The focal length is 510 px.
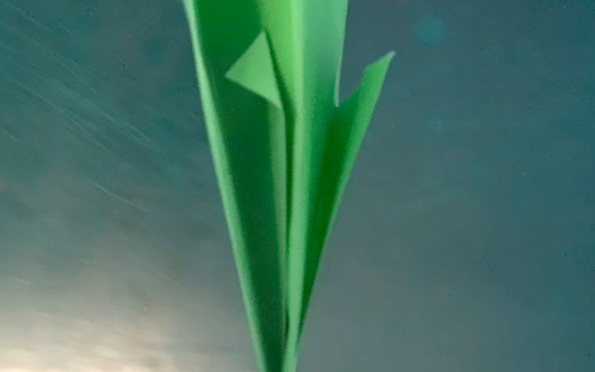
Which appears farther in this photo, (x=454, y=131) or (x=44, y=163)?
(x=454, y=131)

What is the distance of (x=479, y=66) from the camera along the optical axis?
325 millimetres

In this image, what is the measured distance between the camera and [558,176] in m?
0.348

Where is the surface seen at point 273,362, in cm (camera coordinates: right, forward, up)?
(-0.5, 10.0, -3.1)

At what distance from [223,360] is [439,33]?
22.1cm

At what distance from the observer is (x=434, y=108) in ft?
1.045

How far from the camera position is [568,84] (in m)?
0.345

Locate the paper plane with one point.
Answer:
[266, 39]

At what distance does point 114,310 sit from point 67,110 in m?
0.102

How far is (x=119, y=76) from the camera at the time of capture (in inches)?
10.36

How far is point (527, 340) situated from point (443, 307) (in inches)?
2.57

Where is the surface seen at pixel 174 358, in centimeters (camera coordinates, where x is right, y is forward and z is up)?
(-6.9, 28.5, -8.8)

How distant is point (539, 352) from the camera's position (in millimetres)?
354

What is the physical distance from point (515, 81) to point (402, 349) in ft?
0.566

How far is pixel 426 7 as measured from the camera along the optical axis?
31.2 cm

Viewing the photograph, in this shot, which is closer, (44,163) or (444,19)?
(44,163)

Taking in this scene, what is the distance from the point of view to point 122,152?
0.267 meters

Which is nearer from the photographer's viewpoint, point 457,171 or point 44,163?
point 44,163
